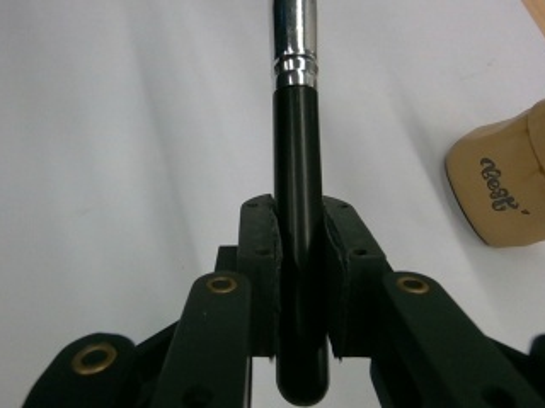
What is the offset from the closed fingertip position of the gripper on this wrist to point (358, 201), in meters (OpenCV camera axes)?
(0.046, -0.010, 0.111)

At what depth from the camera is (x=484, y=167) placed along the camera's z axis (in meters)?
0.223

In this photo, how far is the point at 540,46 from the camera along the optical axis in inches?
14.15

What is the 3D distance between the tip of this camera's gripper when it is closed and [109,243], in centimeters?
9.8

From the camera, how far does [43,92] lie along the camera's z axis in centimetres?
18.2

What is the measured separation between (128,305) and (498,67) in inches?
13.65

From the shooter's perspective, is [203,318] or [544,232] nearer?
[203,318]

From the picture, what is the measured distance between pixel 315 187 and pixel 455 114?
0.243m

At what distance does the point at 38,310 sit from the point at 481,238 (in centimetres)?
25.4

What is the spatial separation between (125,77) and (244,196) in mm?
93

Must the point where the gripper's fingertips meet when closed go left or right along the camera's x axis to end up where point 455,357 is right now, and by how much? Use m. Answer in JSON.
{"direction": "right", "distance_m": 0.020}

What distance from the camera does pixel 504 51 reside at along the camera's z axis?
336 mm

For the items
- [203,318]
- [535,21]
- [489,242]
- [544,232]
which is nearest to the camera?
[203,318]

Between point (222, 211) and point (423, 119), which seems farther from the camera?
point (423, 119)

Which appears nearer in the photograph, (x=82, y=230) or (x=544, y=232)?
(x=82, y=230)

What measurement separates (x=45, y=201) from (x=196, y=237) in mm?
71

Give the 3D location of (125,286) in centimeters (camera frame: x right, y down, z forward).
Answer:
(-6.6, 3.7, 16.4)

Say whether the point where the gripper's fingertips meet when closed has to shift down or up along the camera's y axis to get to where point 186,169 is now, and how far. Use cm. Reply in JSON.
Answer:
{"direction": "up", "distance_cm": 2.7}

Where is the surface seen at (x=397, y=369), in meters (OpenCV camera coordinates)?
(0.021, 0.028, 0.063)

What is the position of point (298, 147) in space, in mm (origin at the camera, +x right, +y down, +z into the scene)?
(6, -13, 84)

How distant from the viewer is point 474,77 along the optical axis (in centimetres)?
30.7

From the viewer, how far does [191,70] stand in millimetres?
217

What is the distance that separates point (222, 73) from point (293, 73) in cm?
15.1

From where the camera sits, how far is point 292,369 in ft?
0.279

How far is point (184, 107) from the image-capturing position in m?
0.206

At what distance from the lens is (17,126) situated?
17.2cm

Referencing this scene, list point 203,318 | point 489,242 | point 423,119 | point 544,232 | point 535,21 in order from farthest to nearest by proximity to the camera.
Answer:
point 535,21 → point 423,119 → point 489,242 → point 544,232 → point 203,318
